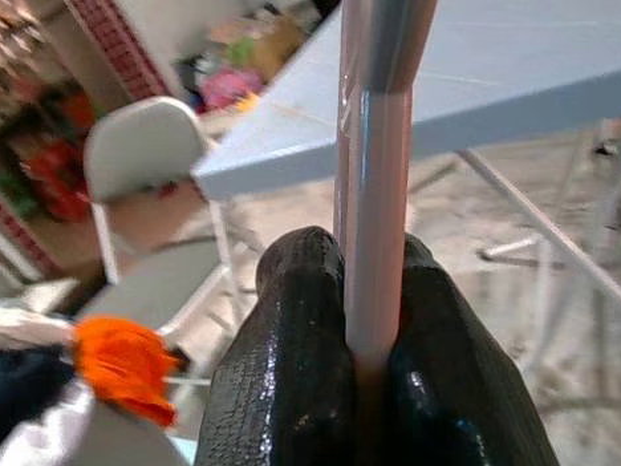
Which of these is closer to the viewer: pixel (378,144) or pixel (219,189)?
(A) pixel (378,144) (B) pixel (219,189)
(A) pixel (378,144)
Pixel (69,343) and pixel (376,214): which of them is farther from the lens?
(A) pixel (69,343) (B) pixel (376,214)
(A) pixel (69,343)
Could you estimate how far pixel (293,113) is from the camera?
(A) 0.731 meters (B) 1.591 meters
(A) 0.731 meters
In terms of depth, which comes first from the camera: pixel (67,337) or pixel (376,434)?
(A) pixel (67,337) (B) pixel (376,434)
(B) pixel (376,434)
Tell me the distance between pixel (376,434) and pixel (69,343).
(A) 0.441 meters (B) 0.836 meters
(B) 0.836 meters
